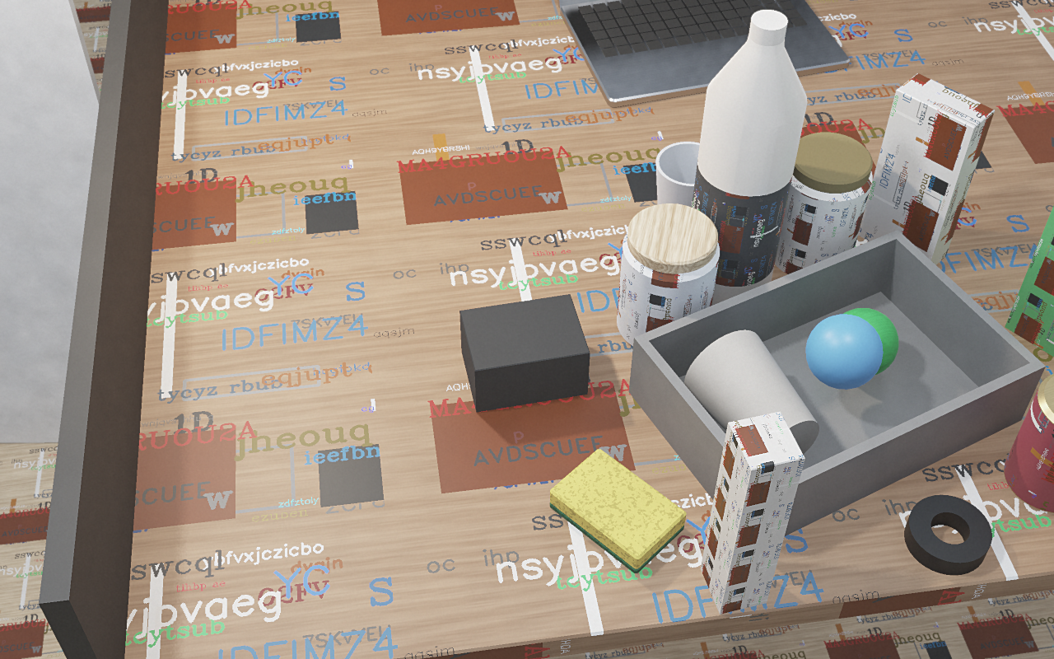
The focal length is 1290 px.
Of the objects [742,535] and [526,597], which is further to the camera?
[526,597]

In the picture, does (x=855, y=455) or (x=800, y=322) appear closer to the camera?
(x=855, y=455)

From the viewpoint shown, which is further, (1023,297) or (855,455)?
(1023,297)

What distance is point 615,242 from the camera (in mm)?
1346

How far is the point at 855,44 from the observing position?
159.3cm

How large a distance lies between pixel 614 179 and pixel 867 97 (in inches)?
13.35

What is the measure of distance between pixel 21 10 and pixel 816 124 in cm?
93.8

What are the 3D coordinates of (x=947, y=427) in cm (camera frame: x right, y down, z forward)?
(36.3, 8.5, 111.5)

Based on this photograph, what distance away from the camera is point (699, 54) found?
5.102 feet

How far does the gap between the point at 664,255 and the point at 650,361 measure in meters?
0.096

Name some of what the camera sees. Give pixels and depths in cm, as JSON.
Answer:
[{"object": "jar", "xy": [824, 200], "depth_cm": 122.3}, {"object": "ball", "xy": [844, 352], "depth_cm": 111.5}]

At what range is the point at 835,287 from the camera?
1247mm

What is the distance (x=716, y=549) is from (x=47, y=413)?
1.386 meters

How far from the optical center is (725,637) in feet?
6.164

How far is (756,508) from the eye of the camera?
37.11 inches

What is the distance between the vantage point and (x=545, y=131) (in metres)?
1.472

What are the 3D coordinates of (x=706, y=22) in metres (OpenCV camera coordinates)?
(0.223, -0.380, 1.602)

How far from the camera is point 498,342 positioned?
1.169 meters
